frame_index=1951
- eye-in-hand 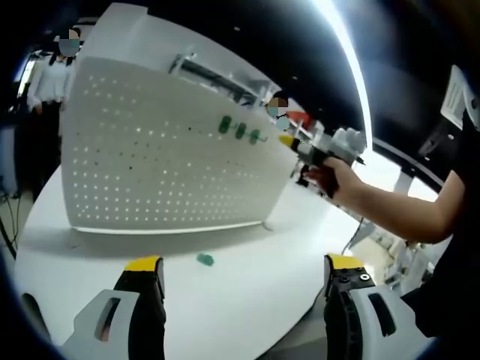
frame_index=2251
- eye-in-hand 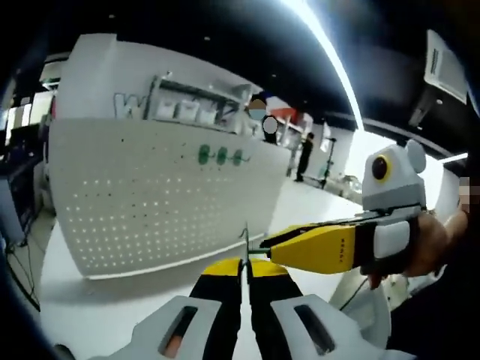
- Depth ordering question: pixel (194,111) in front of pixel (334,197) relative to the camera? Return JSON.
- {"estimate": false}
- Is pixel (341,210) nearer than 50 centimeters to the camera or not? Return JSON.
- {"estimate": false}
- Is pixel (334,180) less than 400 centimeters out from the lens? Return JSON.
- {"estimate": true}
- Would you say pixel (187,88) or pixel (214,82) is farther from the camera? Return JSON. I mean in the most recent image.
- {"estimate": "pixel (214,82)"}
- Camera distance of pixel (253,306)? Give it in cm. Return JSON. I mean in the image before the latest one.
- {"estimate_cm": 27.8}
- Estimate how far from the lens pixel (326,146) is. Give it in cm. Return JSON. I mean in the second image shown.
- {"estimate_cm": 207.8}
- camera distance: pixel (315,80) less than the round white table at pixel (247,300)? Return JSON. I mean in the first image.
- {"estimate": false}
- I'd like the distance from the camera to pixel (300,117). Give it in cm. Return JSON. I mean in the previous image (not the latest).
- {"estimate_cm": 405.5}
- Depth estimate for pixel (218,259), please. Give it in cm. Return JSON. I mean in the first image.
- {"estimate_cm": 38.8}
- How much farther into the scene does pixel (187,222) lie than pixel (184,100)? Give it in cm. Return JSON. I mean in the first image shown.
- {"estimate_cm": 15.8}
